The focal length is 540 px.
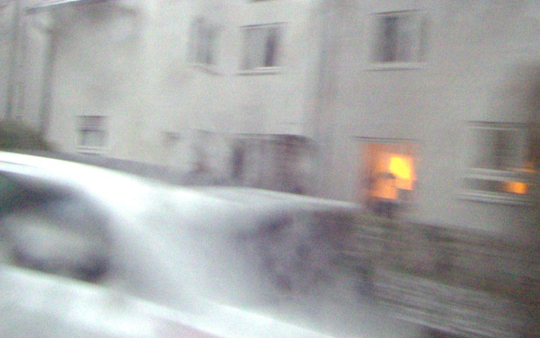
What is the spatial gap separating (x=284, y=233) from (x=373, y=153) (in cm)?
1056

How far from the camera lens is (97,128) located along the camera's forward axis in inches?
493

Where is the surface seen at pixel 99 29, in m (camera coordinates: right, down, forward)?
(-4.08, -3.21, 12.58)

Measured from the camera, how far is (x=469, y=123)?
8.42 m

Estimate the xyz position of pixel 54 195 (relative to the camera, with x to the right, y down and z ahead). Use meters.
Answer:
(-0.86, 0.10, 2.09)

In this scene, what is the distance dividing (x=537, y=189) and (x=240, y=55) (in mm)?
10304

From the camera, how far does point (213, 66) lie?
1448cm

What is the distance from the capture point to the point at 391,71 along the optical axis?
12.3m

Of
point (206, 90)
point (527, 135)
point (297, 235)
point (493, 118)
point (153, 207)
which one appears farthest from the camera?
point (206, 90)

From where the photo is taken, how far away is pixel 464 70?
8.47 metres

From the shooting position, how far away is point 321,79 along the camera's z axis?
13.1 meters

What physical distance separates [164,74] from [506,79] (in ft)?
24.6

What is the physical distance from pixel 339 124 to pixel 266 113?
2.04 metres

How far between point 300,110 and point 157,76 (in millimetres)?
3581

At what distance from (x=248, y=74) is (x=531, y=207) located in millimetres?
9888

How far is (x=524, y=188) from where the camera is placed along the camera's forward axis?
516cm

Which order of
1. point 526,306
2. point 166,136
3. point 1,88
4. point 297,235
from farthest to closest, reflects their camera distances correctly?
point 1,88 → point 166,136 → point 526,306 → point 297,235

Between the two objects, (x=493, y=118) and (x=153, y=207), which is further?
(x=493, y=118)

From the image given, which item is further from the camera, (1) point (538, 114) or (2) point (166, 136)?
(2) point (166, 136)

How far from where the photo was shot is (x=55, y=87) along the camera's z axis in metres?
13.3

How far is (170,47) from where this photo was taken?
12.7m

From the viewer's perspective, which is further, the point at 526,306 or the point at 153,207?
the point at 526,306

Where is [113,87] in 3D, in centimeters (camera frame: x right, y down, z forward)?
(-365, -182, 1225)
